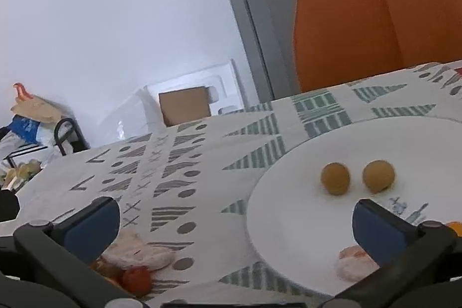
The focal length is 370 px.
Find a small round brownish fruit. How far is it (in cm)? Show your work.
Pixel: (335, 177)
Opposite edges: (335, 162), (335, 195)
Size in pixels = 195 − 162 = 33 px
Actual size ≈ 2.7 cm
Distance from the camera = focal length × actual size / size in pixels = 370 × 2.7 / 33 = 30.3 cm
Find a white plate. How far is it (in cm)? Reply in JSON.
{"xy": [453, 170], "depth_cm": 25.7}
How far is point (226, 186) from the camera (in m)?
0.371
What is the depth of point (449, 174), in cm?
25.8
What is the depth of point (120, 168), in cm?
49.5
